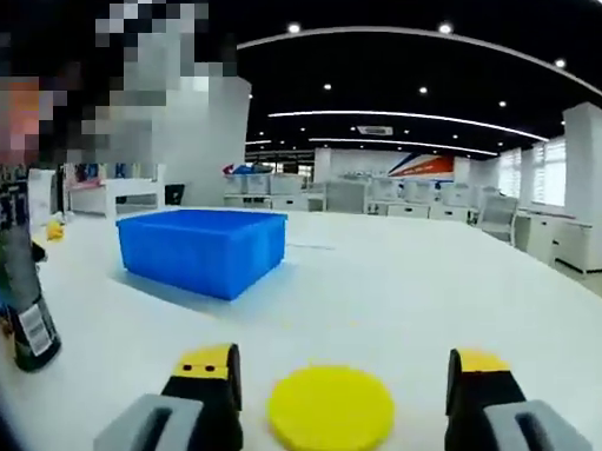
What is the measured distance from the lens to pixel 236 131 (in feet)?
11.339

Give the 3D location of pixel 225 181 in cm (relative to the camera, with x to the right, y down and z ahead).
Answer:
(-91.7, -51.7, 287.2)

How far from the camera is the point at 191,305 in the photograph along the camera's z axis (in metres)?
0.237

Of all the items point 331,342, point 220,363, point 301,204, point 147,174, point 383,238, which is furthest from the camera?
point 301,204

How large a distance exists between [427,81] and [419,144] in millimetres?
1822

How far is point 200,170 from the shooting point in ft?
9.412

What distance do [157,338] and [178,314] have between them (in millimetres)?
44

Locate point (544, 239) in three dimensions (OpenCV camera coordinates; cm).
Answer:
(246.6, 13.7, 162.4)

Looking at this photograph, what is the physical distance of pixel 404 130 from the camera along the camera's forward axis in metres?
4.905

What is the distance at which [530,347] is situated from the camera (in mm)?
122

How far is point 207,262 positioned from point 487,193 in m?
2.545

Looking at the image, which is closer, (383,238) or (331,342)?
(331,342)

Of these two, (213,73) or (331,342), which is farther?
(213,73)

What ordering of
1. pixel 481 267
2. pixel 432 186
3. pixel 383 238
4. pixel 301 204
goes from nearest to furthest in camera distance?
pixel 481 267, pixel 383 238, pixel 432 186, pixel 301 204

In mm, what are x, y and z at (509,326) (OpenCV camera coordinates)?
(196, 100, 162)

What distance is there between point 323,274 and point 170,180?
287.4 cm

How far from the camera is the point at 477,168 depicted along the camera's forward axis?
514.2 centimetres

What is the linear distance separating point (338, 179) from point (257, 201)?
98.9cm

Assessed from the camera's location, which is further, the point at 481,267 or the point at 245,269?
the point at 481,267

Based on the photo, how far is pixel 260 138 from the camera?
223.74 inches

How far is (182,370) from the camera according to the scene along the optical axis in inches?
2.94

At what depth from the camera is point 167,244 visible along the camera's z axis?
0.862ft

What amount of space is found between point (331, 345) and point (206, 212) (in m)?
0.335
